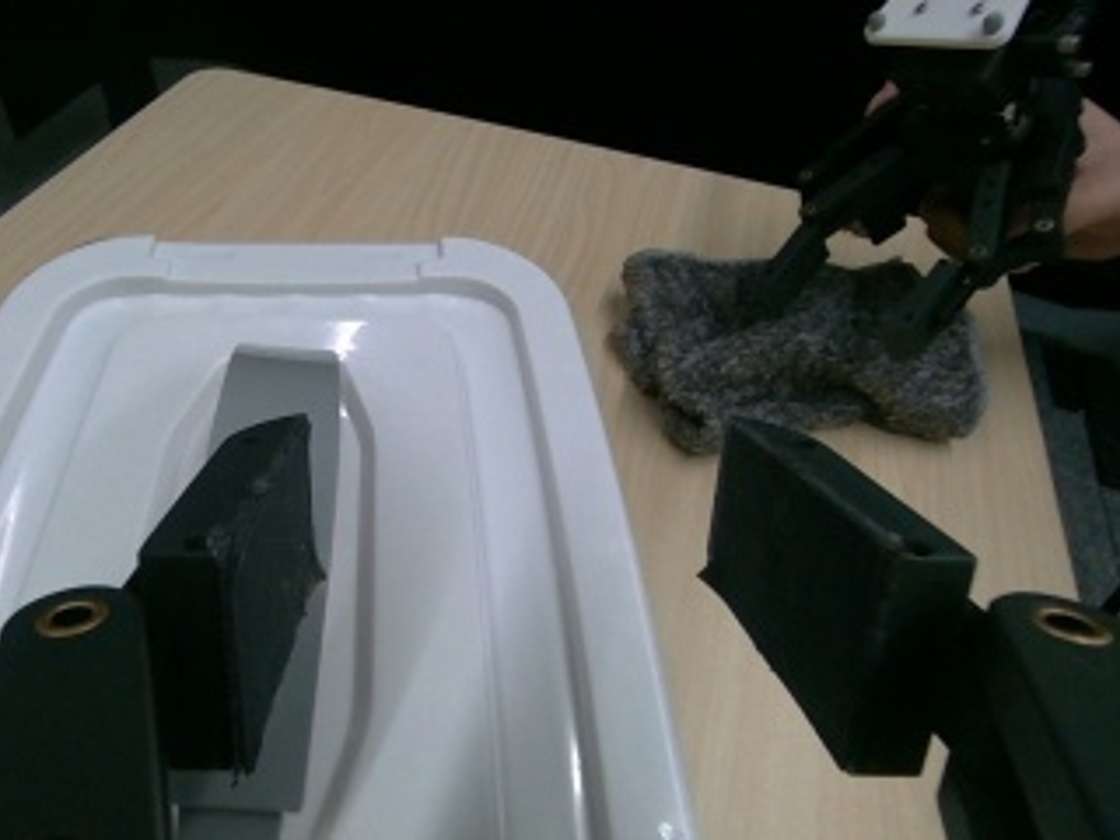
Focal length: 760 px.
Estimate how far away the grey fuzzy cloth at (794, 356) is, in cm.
35.9
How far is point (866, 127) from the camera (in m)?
0.35
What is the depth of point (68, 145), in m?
1.77
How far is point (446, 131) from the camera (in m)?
0.56
